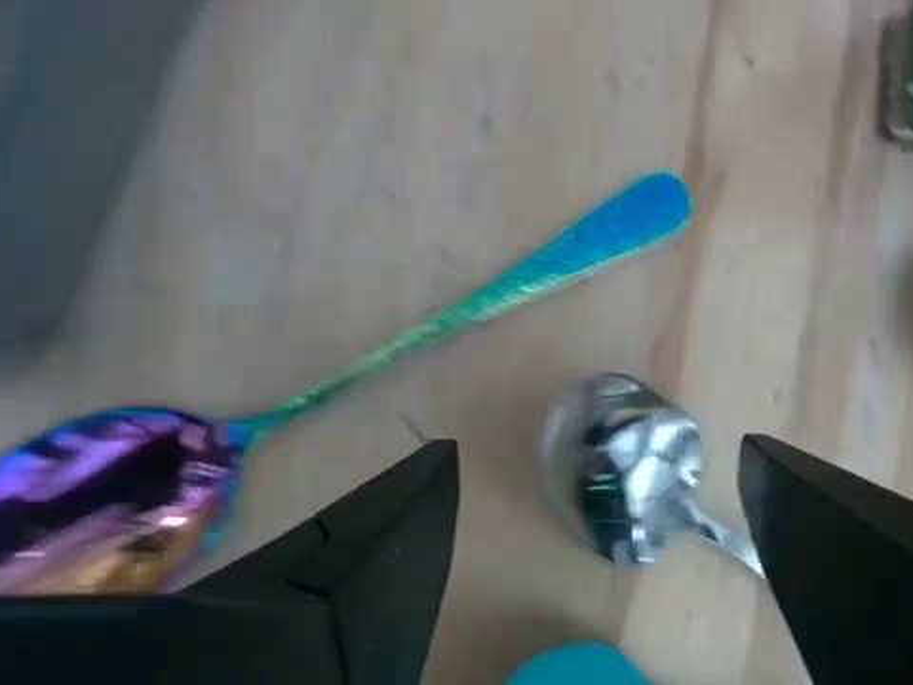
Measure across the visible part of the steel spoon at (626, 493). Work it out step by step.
Actual size ≈ 3.5 cm
Endpoints: (566, 520), (705, 458)
Size in the image = √((705 - 566)² + (520 - 458)²) = 152 px
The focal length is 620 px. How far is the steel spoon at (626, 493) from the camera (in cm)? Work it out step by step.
Depth = focal length × actual size / size in the image = 620 × 3.5 / 152 = 14.3 cm
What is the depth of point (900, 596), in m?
0.066
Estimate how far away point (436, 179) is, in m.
0.141
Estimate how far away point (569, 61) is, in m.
0.153
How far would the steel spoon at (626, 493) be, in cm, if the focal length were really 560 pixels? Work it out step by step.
Depth = focal length × actual size / size in the image = 560 × 3.5 / 152 = 12.9 cm
